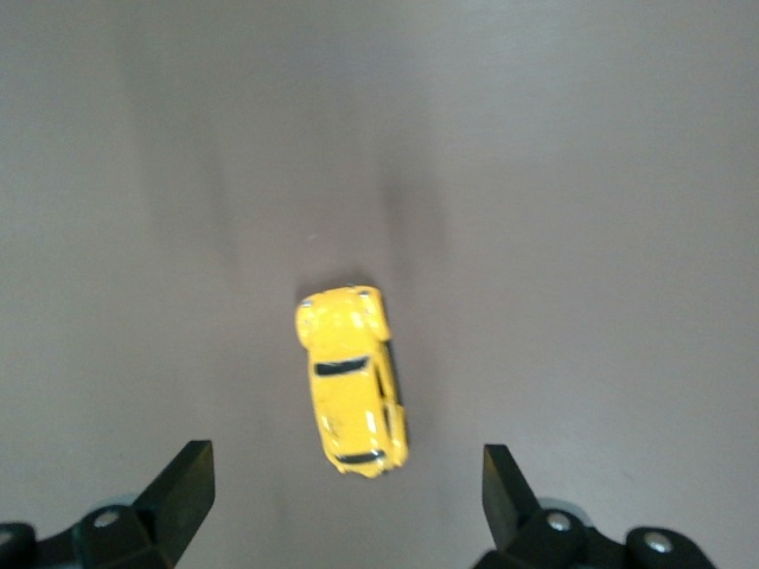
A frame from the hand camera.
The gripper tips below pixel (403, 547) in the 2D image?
No.
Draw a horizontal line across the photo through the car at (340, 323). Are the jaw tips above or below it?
Below.
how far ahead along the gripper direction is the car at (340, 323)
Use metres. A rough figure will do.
About 0.07 m.
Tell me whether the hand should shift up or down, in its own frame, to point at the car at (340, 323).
Up.
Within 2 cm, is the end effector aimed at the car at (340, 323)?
No.
